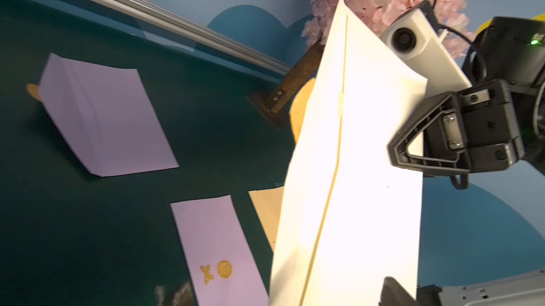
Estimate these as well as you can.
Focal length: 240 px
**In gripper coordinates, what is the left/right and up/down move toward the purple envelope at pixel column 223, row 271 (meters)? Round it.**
The alignment correction needed for the purple envelope at pixel column 223, row 271 in the gripper's own frame is 0.09m to the left and 0.22m down.

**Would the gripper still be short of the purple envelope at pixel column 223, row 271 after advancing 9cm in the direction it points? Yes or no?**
Yes.

